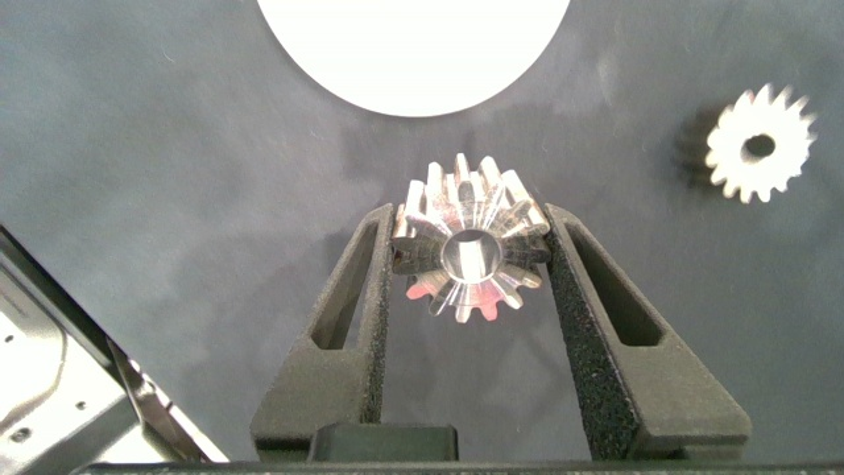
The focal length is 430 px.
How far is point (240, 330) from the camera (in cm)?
22.4
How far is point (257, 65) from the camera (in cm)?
19.3
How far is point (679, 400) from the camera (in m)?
0.066
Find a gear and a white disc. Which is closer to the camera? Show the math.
Gear: pixel (472, 226), depth ≈ 10.8 cm
White disc: pixel (414, 58), depth ≈ 18.1 cm
Depths: 10.8 < 18.1
Closer: gear
